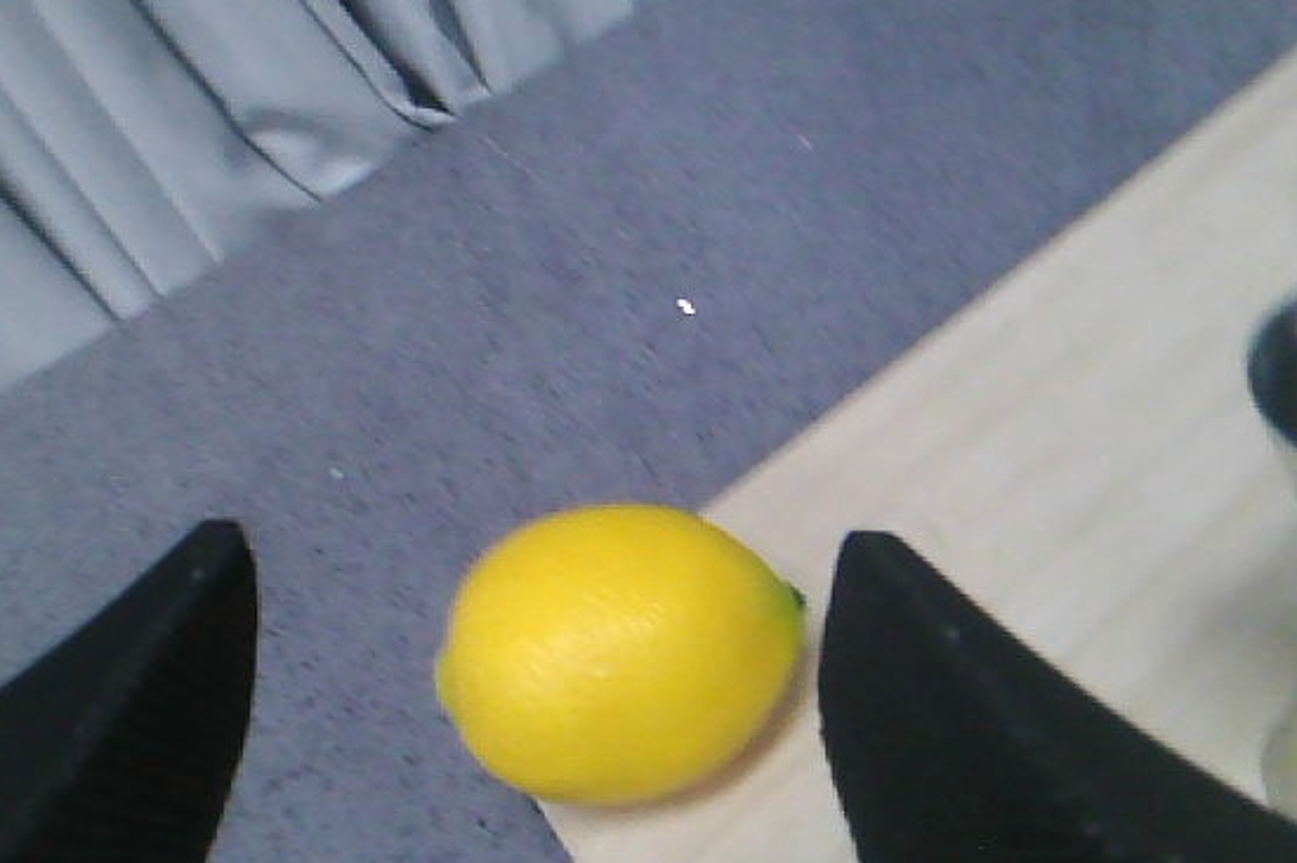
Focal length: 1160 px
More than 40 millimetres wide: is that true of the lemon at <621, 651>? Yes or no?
yes
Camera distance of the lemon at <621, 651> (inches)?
about 10.1 inches
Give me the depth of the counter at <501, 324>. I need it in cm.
about 49.1 centimetres
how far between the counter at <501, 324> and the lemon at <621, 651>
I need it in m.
about 0.245 metres
